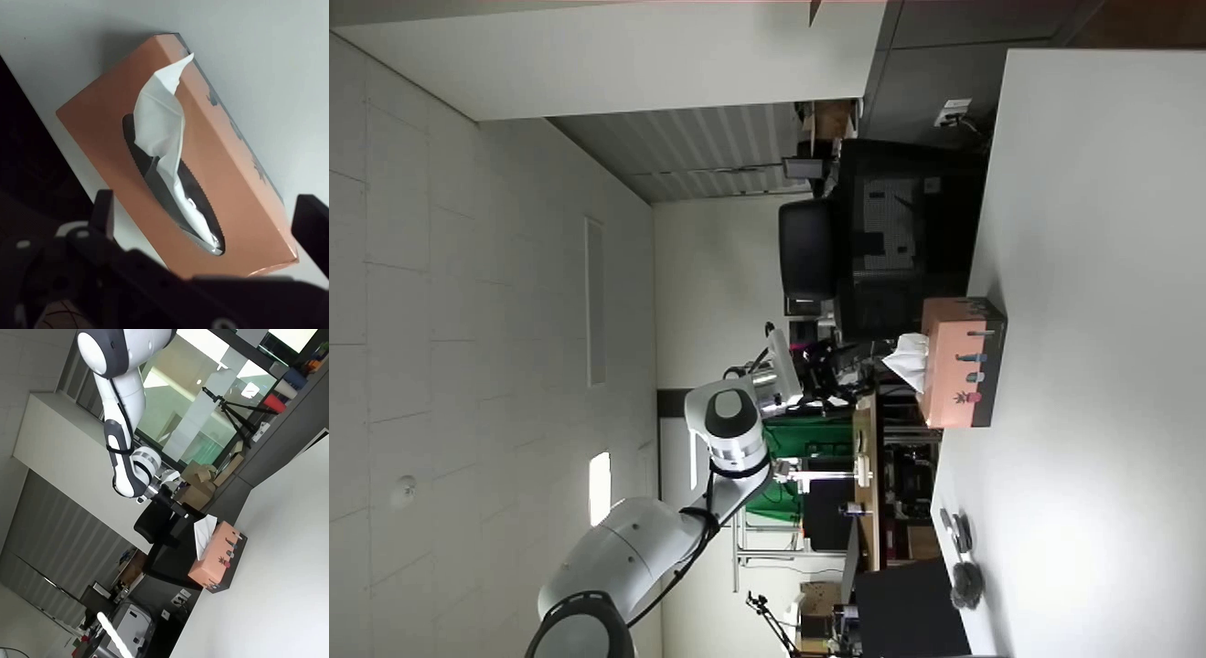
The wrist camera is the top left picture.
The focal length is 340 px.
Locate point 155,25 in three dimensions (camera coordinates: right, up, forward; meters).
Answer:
(-0.010, 0.154, 0.373)

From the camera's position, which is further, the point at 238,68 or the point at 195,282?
the point at 238,68

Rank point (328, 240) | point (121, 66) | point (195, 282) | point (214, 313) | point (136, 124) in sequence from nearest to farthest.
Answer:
point (214, 313) < point (195, 282) < point (328, 240) < point (136, 124) < point (121, 66)

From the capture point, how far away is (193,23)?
36.5 centimetres

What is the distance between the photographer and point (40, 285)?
0.108 m

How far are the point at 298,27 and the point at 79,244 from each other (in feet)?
1.087

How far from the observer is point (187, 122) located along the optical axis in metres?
0.278

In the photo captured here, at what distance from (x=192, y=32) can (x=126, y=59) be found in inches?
5.11

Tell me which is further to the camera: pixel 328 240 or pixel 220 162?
pixel 220 162

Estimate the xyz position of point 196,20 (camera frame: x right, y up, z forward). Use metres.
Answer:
(0.034, 0.154, 0.363)

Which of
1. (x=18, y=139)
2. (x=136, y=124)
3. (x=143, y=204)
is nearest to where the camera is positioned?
(x=136, y=124)

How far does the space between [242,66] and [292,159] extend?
0.401 ft

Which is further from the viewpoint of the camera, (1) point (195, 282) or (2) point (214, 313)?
(1) point (195, 282)

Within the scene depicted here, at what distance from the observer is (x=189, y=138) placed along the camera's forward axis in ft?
0.924

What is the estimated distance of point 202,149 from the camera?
0.283 meters

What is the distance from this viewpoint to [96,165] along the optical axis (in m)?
0.311

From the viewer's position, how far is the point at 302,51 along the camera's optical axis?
35.3cm

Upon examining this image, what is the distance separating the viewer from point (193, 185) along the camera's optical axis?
0.296m

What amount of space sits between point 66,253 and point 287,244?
243 millimetres

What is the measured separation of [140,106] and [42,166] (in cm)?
41.2

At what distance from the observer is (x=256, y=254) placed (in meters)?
0.311

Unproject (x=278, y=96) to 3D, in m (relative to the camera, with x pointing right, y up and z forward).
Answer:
(0.124, 0.074, 0.375)

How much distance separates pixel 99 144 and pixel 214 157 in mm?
104
